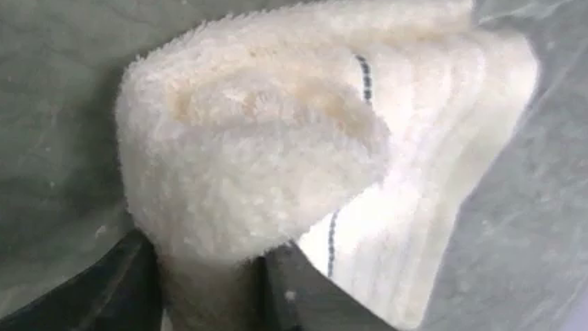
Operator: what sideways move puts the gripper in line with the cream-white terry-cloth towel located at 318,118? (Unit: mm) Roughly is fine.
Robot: 25 millimetres right
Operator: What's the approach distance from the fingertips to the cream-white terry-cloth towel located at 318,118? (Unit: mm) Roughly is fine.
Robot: 18 millimetres
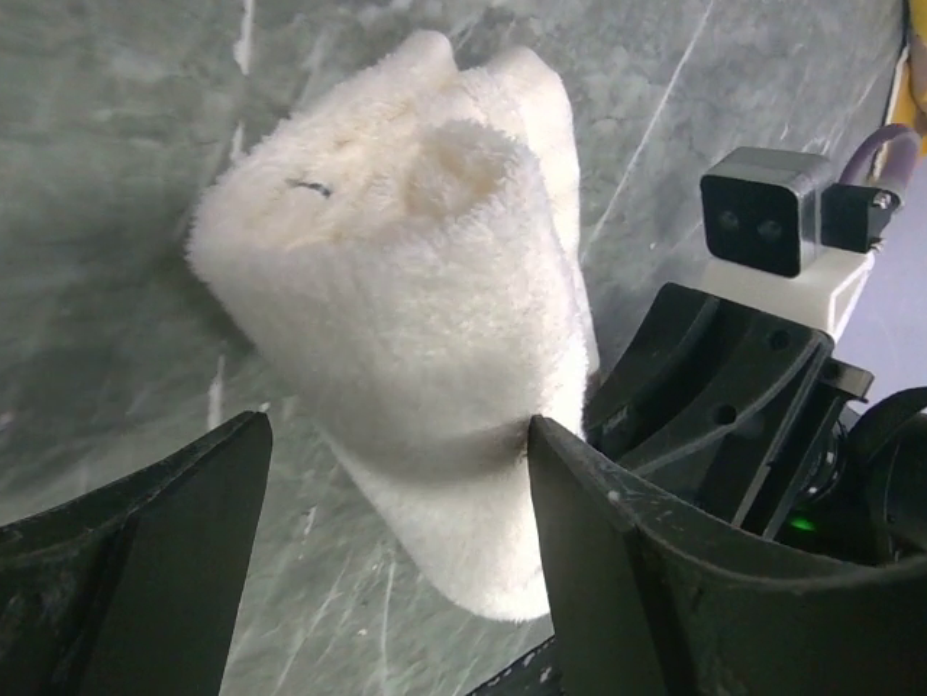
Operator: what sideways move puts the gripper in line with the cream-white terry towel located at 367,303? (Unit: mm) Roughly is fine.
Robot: 4 millimetres left
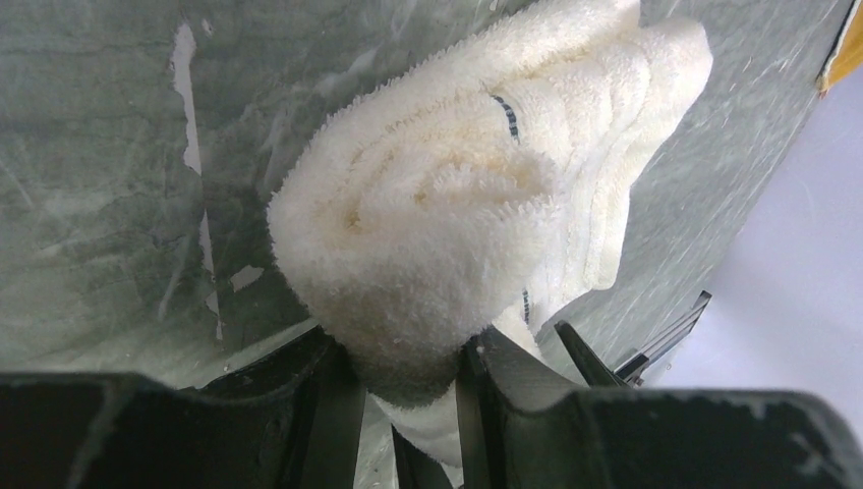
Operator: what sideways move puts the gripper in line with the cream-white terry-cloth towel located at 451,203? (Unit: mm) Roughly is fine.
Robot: 11 millimetres right
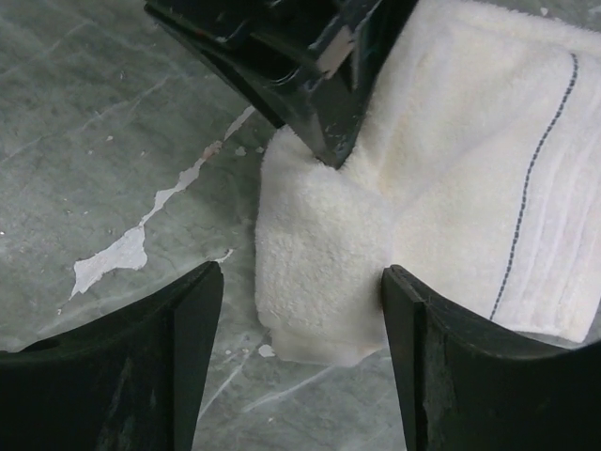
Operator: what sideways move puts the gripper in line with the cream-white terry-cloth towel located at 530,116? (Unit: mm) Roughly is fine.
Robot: 105 millimetres right
